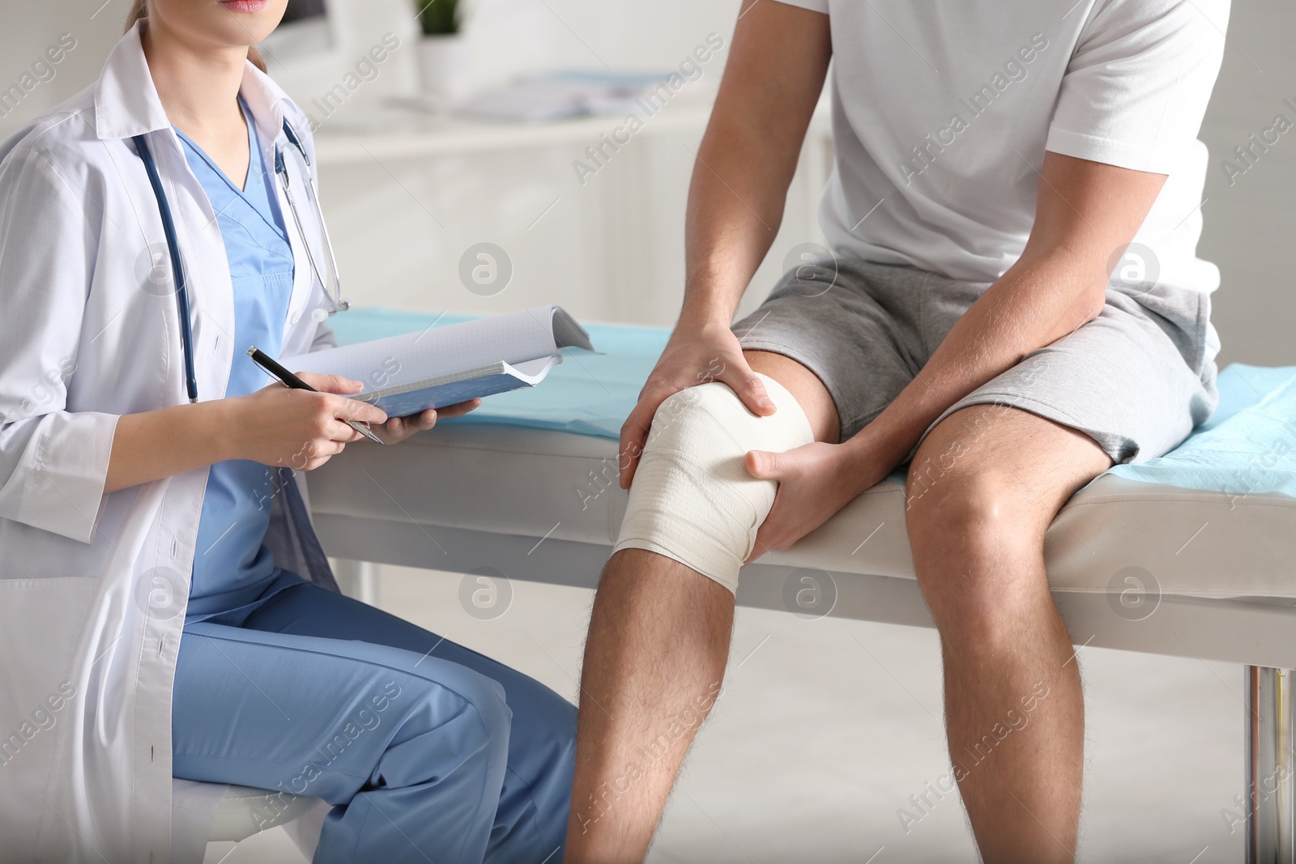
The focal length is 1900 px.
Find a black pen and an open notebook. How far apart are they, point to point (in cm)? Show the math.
Black pen: at (301, 385), depth ≈ 160.9 cm
Open notebook: at (451, 360), depth ≈ 167.6 cm
Gap across the image ≈ 12.3 cm
Depth gap = 167.6 - 160.9 = 6.7 cm
Straight-line distance = sqrt(gap across the image^2 + depth gap^2) = sqrt(12.3^2 + 6.7^2) = 14.0 cm
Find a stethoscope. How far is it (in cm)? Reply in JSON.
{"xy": [179, 265], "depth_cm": 161.7}
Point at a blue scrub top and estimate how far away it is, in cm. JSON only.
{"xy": [262, 328], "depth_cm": 173.0}
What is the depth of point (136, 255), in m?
1.60
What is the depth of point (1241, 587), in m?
1.64
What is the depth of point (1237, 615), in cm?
165.7
